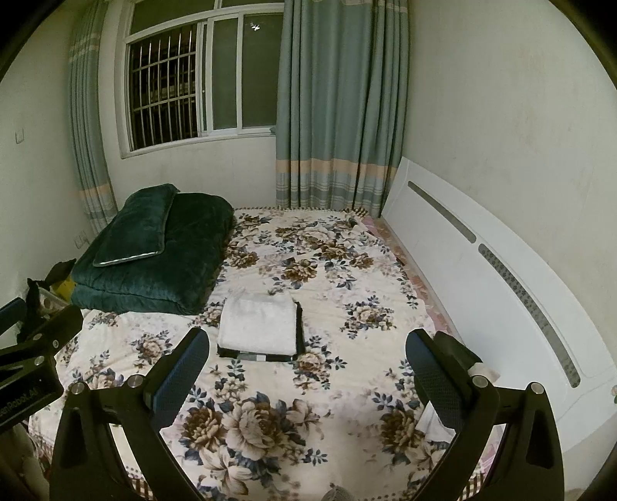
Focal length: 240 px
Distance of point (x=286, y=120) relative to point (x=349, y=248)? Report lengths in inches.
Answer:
around 35.5in
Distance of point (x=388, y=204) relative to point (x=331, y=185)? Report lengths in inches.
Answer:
around 16.7in
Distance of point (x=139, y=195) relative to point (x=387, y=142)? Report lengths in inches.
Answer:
around 64.0in
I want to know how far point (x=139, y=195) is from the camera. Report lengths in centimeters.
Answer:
around 110.9cm
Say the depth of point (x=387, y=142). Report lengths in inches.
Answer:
around 54.3in
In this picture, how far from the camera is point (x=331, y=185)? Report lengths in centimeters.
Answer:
around 162.7cm
